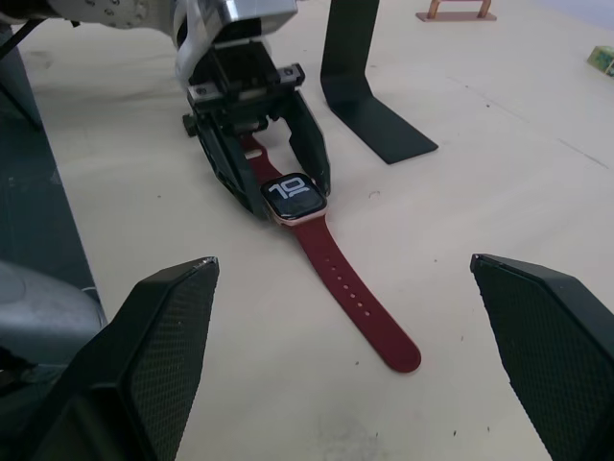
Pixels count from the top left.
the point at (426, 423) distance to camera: 17 centimeters
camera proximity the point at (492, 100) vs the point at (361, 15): the point at (361, 15)
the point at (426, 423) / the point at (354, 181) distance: 17 centimeters
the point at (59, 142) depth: 29 centimeters
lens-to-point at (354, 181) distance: 28 centimeters
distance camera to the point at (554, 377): 7 centimeters
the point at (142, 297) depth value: 7 centimeters
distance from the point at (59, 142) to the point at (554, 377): 34 centimeters
